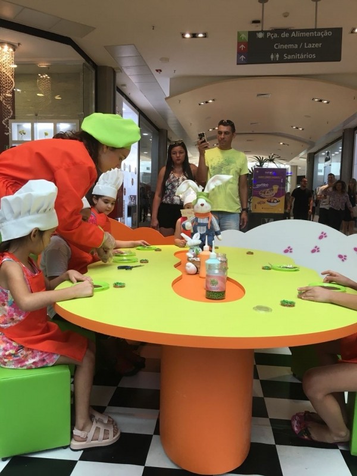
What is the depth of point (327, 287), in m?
1.620
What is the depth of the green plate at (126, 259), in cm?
222.2
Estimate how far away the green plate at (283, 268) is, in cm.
205.9
